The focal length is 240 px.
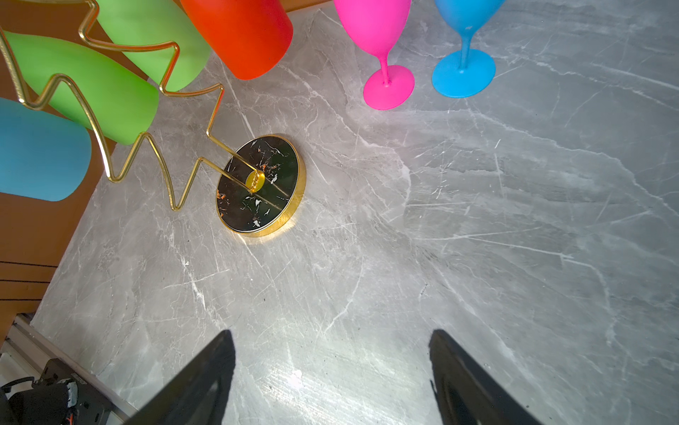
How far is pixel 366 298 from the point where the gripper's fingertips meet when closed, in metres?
0.193

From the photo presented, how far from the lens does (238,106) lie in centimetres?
47.7

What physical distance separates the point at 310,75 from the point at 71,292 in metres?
0.631

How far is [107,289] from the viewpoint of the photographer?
0.449 metres

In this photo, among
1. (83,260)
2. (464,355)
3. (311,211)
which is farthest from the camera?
(83,260)

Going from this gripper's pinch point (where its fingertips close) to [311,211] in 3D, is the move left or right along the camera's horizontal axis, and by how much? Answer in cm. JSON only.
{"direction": "left", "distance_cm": 2.8}

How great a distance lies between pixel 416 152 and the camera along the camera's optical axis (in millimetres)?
309

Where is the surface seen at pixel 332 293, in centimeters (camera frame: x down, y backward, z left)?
(10.0, -29.2, -0.1)

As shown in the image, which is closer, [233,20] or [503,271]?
[233,20]

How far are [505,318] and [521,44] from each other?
31.2 cm

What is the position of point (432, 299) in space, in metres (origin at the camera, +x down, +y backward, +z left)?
(0.093, -0.251, -0.106)

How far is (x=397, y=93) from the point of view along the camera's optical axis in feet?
1.133

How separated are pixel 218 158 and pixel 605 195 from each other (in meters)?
0.529

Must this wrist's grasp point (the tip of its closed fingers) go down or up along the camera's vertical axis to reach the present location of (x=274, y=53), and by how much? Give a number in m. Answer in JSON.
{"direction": "up", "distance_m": 0.190}

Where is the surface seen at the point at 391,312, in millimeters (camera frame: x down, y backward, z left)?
(110, -262, -66)

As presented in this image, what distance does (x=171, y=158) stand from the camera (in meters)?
0.505

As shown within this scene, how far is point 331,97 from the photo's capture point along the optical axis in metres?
0.392

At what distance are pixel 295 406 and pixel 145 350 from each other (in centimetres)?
26.9

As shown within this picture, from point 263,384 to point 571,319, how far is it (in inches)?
12.70

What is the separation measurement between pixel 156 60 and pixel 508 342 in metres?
0.443

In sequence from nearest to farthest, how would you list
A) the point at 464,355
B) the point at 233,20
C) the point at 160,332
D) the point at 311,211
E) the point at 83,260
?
1. the point at 464,355
2. the point at 233,20
3. the point at 311,211
4. the point at 160,332
5. the point at 83,260

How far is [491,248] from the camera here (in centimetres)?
24.6

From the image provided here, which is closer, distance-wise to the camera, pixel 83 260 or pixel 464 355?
pixel 464 355

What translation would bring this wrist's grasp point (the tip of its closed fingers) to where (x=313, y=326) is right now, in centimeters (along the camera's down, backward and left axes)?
(8.6, -19.3, 2.1)

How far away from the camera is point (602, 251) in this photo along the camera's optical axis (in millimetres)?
215

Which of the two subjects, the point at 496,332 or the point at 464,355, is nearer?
the point at 464,355

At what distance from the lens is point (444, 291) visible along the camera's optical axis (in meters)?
0.250
